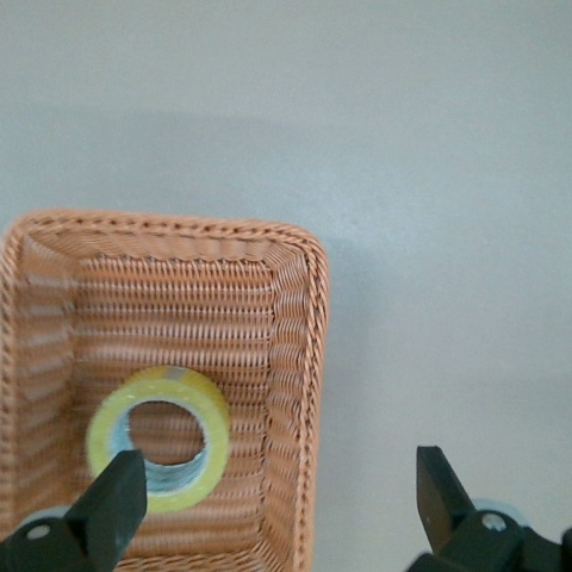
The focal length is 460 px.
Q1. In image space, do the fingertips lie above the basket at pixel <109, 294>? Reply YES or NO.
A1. NO.

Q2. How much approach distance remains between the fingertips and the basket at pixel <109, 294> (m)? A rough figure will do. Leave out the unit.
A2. 0.24

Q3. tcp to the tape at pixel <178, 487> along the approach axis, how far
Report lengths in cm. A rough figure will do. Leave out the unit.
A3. 20

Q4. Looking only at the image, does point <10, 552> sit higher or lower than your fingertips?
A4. Lower.

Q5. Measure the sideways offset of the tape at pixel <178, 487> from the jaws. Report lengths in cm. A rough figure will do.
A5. left by 10

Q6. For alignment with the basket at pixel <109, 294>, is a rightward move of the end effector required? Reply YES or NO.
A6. NO.

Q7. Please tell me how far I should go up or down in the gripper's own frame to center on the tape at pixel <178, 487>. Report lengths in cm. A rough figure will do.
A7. down by 13

